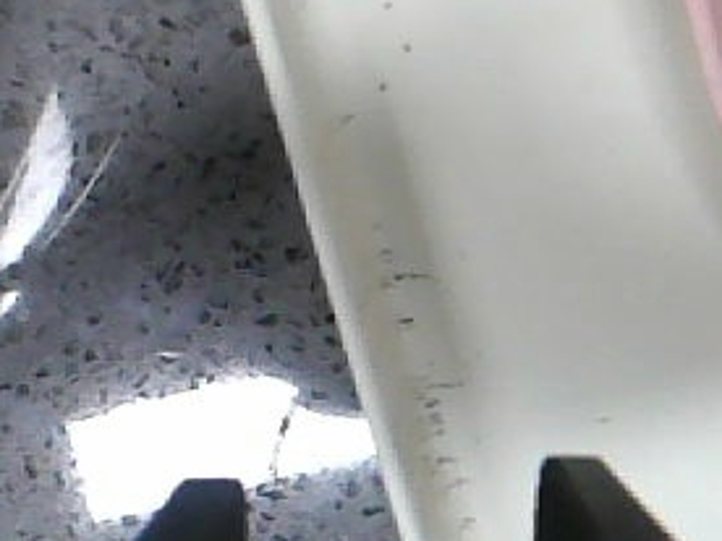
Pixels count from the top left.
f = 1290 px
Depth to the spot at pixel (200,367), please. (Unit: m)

0.196 m.

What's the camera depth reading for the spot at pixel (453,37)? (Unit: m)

0.185 m.

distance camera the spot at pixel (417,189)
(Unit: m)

0.189 m.

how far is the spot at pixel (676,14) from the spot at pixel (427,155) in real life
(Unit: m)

0.041 m.

